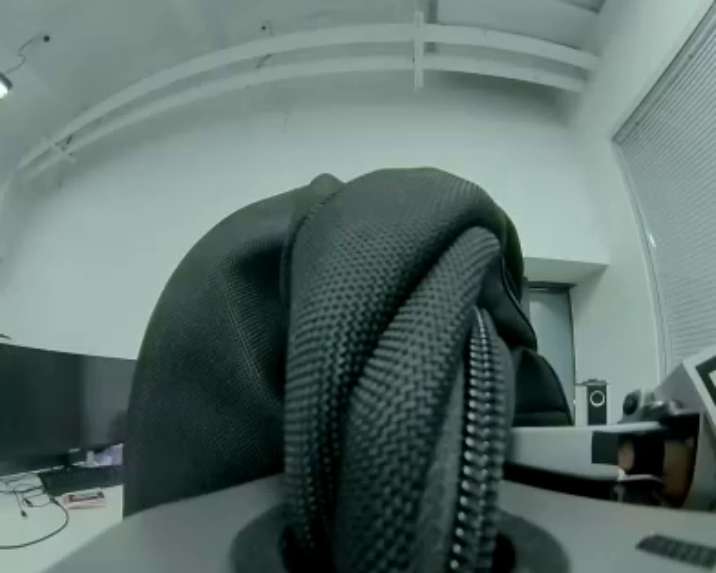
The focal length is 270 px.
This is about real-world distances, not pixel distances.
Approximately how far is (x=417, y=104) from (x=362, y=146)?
0.474 m

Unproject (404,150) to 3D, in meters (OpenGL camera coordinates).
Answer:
(0.240, 0.738, -1.423)

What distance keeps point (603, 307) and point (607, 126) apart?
92.3cm

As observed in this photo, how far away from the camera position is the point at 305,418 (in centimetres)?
6.4

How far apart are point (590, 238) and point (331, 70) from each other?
5.287ft

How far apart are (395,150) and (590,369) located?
1.549 metres

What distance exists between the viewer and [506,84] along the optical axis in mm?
1523

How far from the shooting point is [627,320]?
89.4cm

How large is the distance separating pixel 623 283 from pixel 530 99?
4.345 ft

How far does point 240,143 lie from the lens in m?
1.619

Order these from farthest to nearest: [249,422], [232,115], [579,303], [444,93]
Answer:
1. [232,115]
2. [444,93]
3. [579,303]
4. [249,422]

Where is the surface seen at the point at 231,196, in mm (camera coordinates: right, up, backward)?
(-708, 516, -1480)

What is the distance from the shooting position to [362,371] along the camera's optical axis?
0.068 meters

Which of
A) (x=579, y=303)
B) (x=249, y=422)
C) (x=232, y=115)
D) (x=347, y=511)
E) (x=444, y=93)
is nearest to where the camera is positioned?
(x=347, y=511)

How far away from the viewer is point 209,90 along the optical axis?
1.440 meters

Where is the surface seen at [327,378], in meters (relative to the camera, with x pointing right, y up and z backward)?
(-0.008, -0.023, -0.066)

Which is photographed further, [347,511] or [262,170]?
[262,170]

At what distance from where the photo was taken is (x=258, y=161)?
1537mm

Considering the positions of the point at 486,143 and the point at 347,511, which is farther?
the point at 486,143

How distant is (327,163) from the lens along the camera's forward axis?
1458 millimetres

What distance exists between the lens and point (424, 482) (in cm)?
5.2

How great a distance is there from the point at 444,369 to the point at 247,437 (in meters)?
0.080
